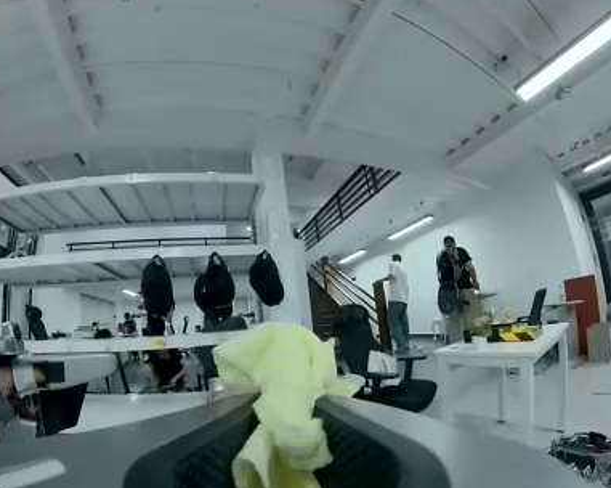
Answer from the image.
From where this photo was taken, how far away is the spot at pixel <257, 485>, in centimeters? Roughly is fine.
Around 7 cm.
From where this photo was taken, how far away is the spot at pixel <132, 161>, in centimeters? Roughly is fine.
Around 229 cm.
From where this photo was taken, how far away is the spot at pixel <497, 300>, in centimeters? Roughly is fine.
Around 323 cm.
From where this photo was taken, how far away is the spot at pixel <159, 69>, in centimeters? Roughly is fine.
Around 153 cm.
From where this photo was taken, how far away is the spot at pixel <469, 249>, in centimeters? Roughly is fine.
Around 381 cm.
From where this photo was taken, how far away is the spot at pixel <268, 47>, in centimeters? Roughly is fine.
Around 160 cm.
